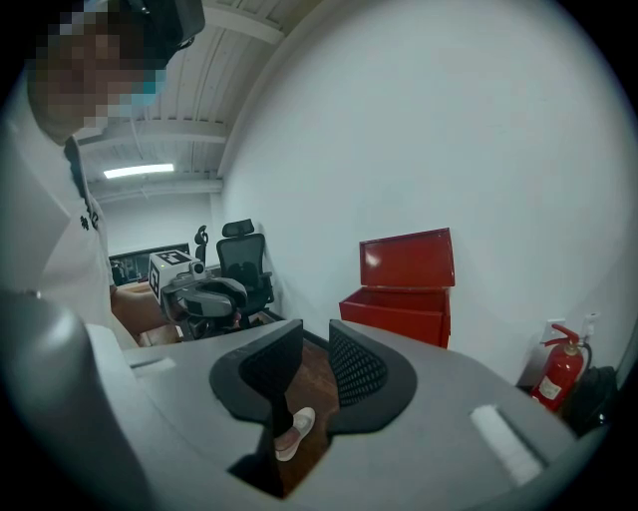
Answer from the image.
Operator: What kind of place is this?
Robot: An indoor office or workspace
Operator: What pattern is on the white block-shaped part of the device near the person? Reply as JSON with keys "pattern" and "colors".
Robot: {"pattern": "square fiducial-style marker", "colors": ["black", "white"]}
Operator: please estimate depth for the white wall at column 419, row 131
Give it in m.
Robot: 0.45 m
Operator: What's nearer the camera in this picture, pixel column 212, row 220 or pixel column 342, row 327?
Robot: Pixel column 342, row 327
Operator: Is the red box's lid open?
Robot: Yes, it's open.
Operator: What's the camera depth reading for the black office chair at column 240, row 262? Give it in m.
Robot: 1.58 m
